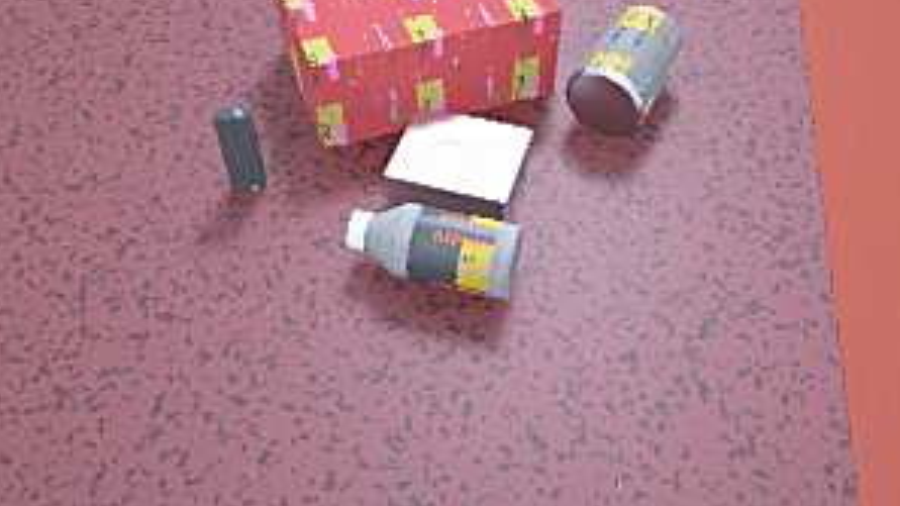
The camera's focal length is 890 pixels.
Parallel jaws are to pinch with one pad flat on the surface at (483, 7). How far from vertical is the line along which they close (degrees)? 0
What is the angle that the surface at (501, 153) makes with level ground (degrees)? 1
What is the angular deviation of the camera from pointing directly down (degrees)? 40
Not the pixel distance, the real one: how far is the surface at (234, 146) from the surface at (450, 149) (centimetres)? 18.0
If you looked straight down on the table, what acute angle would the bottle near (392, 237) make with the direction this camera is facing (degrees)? 74
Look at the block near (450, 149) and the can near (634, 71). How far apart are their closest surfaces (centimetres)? 5.4
